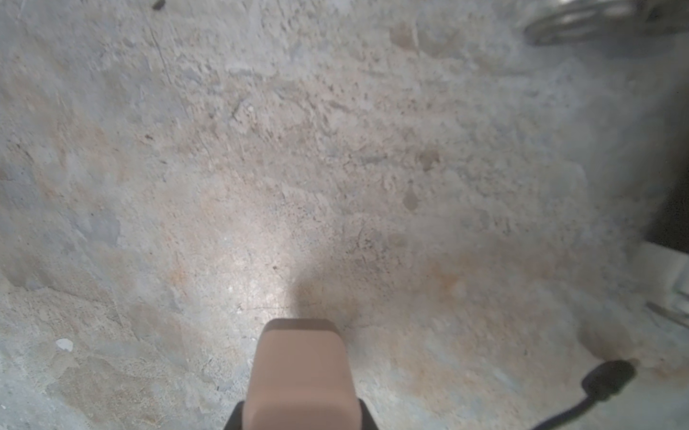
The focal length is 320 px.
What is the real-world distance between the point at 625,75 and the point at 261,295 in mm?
130

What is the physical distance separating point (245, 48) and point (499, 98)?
0.265 ft

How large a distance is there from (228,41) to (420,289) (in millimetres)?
104

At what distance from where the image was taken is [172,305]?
12.7 cm

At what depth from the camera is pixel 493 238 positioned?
11.6cm

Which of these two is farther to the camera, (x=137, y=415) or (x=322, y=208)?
(x=137, y=415)

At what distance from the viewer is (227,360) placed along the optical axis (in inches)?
5.17

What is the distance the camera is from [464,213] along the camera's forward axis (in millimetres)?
114

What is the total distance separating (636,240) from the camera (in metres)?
0.114

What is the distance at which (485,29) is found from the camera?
10.3 cm

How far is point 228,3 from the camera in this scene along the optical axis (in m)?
0.102

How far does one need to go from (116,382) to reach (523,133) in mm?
193

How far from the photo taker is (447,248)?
11.7 cm

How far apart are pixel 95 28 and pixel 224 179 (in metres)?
0.066

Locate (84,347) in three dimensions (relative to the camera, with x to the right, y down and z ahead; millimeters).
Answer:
(-124, 59, 135)

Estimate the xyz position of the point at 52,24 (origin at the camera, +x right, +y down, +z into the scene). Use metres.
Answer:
(-0.105, -0.065, 0.105)

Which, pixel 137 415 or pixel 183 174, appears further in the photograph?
pixel 137 415

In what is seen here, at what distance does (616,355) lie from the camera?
0.401 feet

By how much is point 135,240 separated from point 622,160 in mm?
169

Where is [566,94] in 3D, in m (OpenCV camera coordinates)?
(0.063, -0.032, 0.106)

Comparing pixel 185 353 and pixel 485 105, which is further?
pixel 185 353
